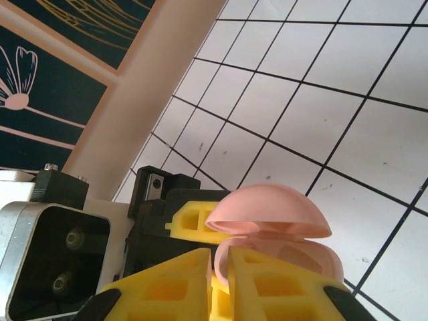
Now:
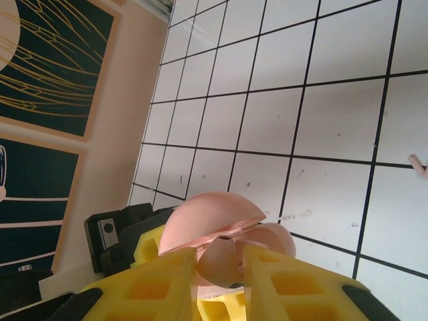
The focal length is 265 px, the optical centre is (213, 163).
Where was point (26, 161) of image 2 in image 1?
[55, 77]
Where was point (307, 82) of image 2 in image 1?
[371, 95]
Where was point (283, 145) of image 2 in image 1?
[318, 151]
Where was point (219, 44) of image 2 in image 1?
[288, 18]
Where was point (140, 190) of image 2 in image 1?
[156, 142]
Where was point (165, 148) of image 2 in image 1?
[194, 109]
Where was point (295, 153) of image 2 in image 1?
[329, 164]
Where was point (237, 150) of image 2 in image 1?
[268, 138]
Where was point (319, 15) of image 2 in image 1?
[416, 22]
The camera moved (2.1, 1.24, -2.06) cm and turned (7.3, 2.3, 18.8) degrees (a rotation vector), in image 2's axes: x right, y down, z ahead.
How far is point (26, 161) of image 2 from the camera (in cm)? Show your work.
Match in image 1: (55, 77)
Lens distortion: small
Corrected for the turn = (55, 77) rotated by (-7.3, -2.3, -18.8) degrees = (30, 167)
Parallax in y = 167 - 161 = 6 px, too small to triangulate
Estimated depth ~ 55.3 cm
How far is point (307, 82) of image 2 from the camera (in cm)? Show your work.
Match in image 1: (371, 95)
Lens distortion: small
Corrected for the turn = (371, 95) rotated by (-7.3, -2.3, -18.8) degrees = (329, 88)
Parallax in x = 329 - 307 = 22 px
Pixels from centre = 329 - 213 = 116 px
Depth = (focal length * move right - pixels from centre * move ahead) / parallax = (265 * 2.1 - 116 * (-2.06)) / 22 = (556.5 - (-238.96)) / 22 = 795.46 / 22 = 36.2 cm
